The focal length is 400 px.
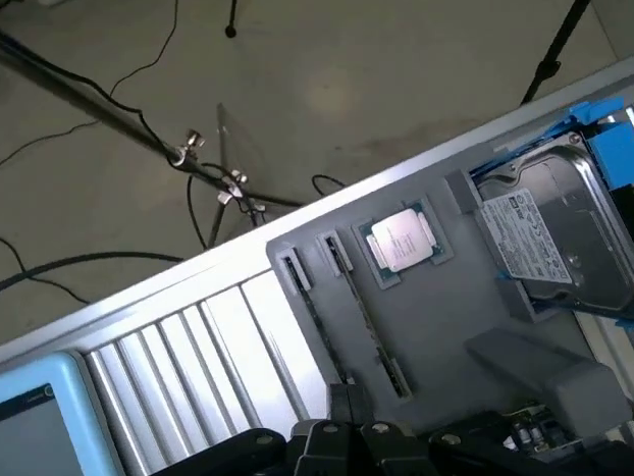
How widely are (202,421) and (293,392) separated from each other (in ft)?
0.264

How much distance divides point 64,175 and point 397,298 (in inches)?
48.81

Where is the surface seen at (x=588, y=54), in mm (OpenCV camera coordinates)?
(808, -546, 1199)

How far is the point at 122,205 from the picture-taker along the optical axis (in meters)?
1.200

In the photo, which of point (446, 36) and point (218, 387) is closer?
point (218, 387)

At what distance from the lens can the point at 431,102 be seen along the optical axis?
1218 millimetres

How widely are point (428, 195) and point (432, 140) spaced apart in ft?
3.112

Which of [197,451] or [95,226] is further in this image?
[95,226]

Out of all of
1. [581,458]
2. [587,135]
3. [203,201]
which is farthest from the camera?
[203,201]

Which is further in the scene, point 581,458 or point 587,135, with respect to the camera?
point 581,458

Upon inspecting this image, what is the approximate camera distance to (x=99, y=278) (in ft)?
3.894

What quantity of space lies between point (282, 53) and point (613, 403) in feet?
4.097

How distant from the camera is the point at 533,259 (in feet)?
0.864

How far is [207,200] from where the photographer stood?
1.190m

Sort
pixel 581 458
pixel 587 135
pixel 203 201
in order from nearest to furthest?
pixel 587 135, pixel 581 458, pixel 203 201

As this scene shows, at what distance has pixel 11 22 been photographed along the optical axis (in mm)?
1258

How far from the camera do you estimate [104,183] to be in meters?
1.206

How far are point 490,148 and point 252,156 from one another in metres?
0.953

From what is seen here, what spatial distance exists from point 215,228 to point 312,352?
679mm

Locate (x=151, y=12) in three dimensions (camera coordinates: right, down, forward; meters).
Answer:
(-0.515, -0.701, 1.243)

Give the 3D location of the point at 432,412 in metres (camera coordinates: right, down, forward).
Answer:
(0.095, 0.143, 0.324)

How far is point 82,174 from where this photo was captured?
121.0 centimetres

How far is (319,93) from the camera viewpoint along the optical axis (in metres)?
1.224
